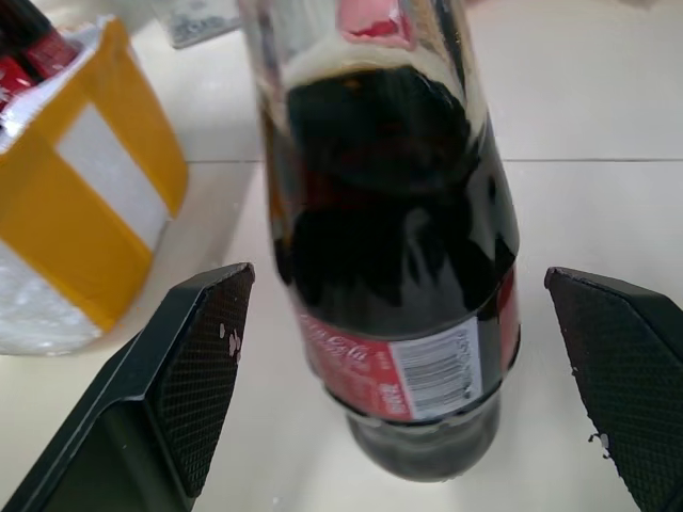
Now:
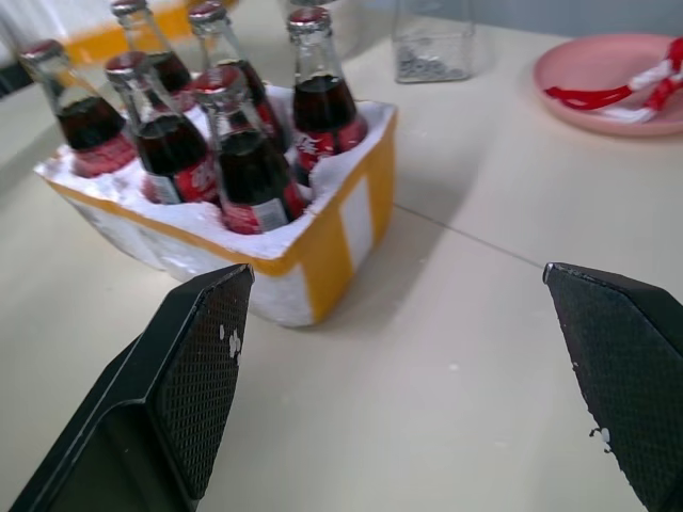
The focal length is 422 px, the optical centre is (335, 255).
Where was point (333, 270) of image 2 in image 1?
[95, 243]
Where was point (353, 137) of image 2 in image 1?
[57, 60]
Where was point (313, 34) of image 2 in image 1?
out of view
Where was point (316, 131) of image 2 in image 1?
out of view
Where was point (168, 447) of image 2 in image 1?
on the gripper
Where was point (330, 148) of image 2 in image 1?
[25, 81]
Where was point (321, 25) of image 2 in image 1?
out of view
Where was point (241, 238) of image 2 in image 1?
out of view
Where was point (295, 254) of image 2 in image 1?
out of view
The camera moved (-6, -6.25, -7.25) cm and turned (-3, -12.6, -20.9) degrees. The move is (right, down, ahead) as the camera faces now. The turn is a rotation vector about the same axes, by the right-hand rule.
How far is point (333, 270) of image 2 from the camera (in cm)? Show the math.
Same point in image 1: (95, 243)
Lens distortion: small
Corrected for the turn = (95, 243) rotated by (3, 12.6, 20.9) degrees = (224, 161)
Disparity in x = 224 - 333 = -109 px
Pixels from centre = 224 - 335 = -111 px
Depth = (focal length * move right - pixels from centre * move ahead) / disparity = (422 * (-6) - (-111) * (-7.25)) / (-109) = (-2532 - 804.75) / (-109) = -3336.75 / (-109) = 30.6 cm
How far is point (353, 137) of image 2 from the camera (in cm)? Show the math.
Same point in image 1: (57, 60)
Lens distortion: small
Corrected for the turn = (57, 60) rotated by (3, 12.6, 20.9) degrees = (249, -14)
Disparity in y = -14 - 137 = -151 px
Pixels from centre = -14 - 255 = -269 px
Depth = (focal length * move down - pixels from centre * move ahead) / disparity = (422 * (-6.25) - (-269) * (-7.25)) / (-151) = (-2637.5 - 1950.25) / (-151) = -4587.75 / (-151) = 30.4 cm
